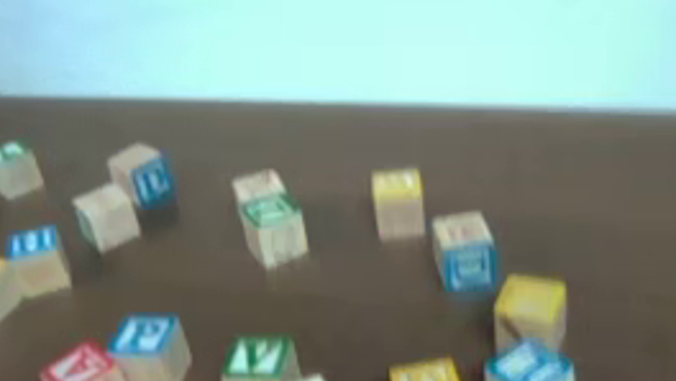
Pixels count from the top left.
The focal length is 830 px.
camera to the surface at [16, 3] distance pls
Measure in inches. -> 31.1in
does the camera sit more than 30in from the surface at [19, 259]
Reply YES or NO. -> NO
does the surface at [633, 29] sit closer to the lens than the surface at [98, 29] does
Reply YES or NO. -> YES
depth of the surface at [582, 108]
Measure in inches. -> 26.0in
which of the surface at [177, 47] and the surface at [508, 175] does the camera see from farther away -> The surface at [177, 47]
